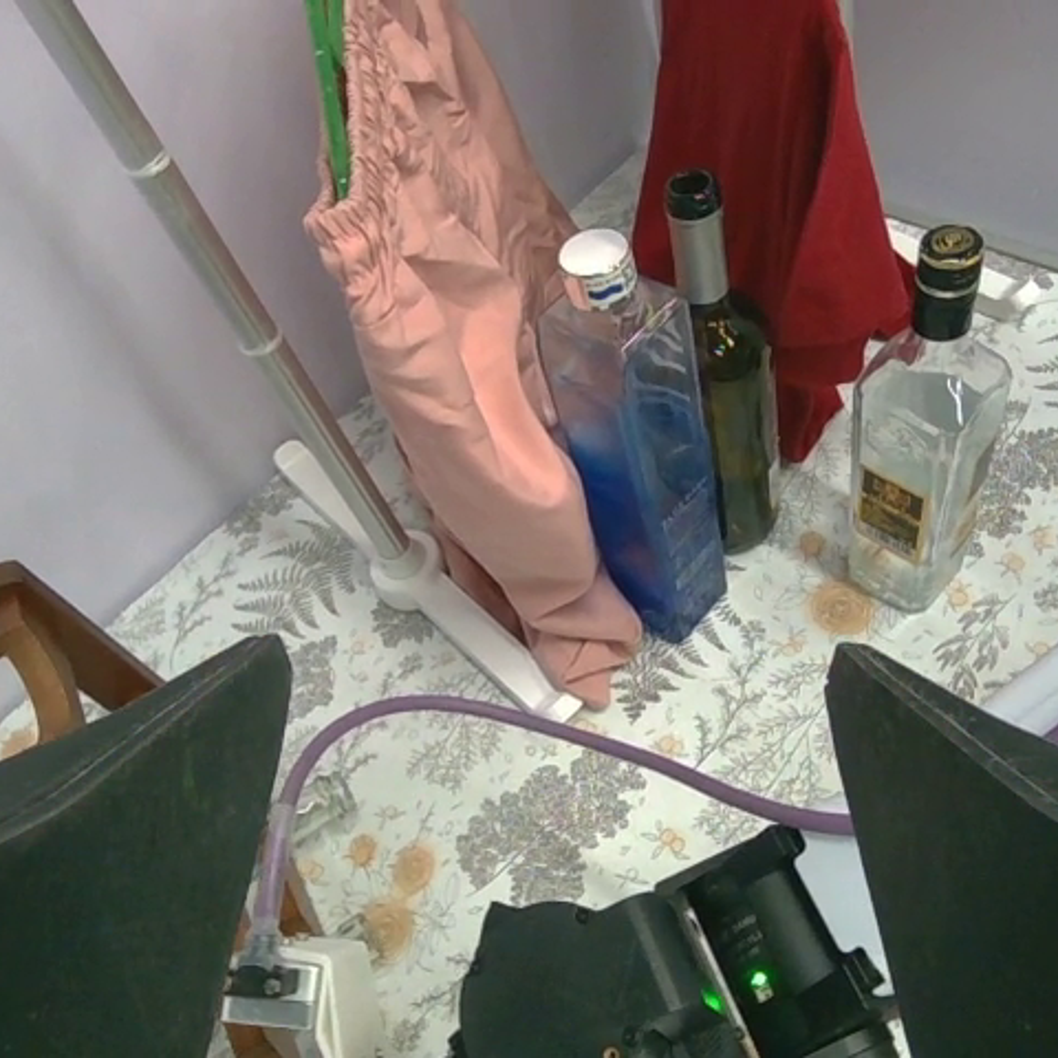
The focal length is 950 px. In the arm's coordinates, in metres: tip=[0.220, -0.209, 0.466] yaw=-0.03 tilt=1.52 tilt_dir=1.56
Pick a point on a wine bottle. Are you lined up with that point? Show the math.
Wine bottle: at (730, 340)
Going straight down, the gripper lands at: (675, 933)
Offset right in the picture ≈ 0.043 m
Offset up in the picture ≈ 0.348 m
Picture right, in the arm's axes = (cos(yaw), sin(yaw)) = (cos(-0.03), sin(-0.03)) = (1.000, -0.030)
Picture up, in the arm's axes = (-sin(yaw), cos(yaw)) = (0.030, 1.000)
Move = offset right * picture right + offset up * picture up = 0.043 * (1.000, -0.030) + 0.348 * (0.030, 1.000) = (0.053, 0.347) m
Target = tip + move = (0.220, -0.209) + (0.053, 0.347) = (0.273, 0.138) m
Distance to move = sqrt(0.053^2 + 0.347^2) = 0.351 m
Lined up (within 0.02 m)? 0.351 >= 0.02, so no
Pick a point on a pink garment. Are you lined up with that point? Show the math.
Pink garment: at (437, 241)
Going straight down, the gripper lands at: (675, 933)
Offset right in the picture ≈ -0.097 m
Offset up in the picture ≈ 0.323 m
Picture right, in the arm's axes = (cos(yaw), sin(yaw)) = (cos(-0.03), sin(-0.03)) = (1.000, -0.030)
Picture up, in the arm's axes = (-sin(yaw), cos(yaw)) = (0.030, 1.000)
Move = offset right * picture right + offset up * picture up = -0.097 * (1.000, -0.030) + 0.323 * (0.030, 1.000) = (-0.087, 0.326) m
Target = tip + move = (0.220, -0.209) + (-0.087, 0.326) = (0.133, 0.117) m
Distance to move = sqrt((-0.087)^2 + 0.326^2) = 0.337 m
Lined up (within 0.02 m)? 0.337 >= 0.02, so no
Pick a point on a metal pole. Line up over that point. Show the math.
Metal pole: at (203, 247)
Going straight down, the gripper lands at: (675, 933)
Offset right in the picture ≈ -0.213 m
Offset up in the picture ≈ 0.325 m
Picture right, in the arm's axes = (cos(yaw), sin(yaw)) = (cos(-0.03), sin(-0.03)) = (1.000, -0.030)
Picture up, in the arm's axes = (-sin(yaw), cos(yaw)) = (0.030, 1.000)
Move = offset right * picture right + offset up * picture up = -0.213 * (1.000, -0.030) + 0.325 * (0.030, 1.000) = (-0.203, 0.331) m
Target = tip + move = (0.220, -0.209) + (-0.203, 0.331) = (0.017, 0.122) m
Distance to move = sqrt((-0.203)^2 + 0.331^2) = 0.388 m
Lined up before moving (within 0.02 m)? 0.388 >= 0.02, so no
